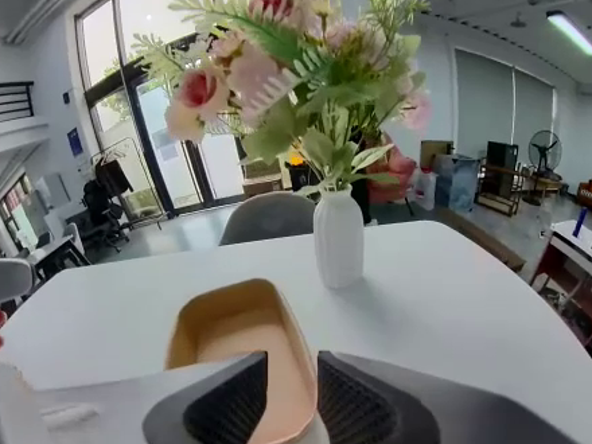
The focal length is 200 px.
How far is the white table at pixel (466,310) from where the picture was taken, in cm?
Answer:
19.1 cm.
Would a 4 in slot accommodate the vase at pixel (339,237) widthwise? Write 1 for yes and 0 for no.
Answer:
1
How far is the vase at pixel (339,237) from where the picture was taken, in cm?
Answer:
The depth is 21.8 cm.
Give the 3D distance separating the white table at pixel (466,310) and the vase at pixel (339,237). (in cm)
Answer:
My estimate is 17.7 cm.
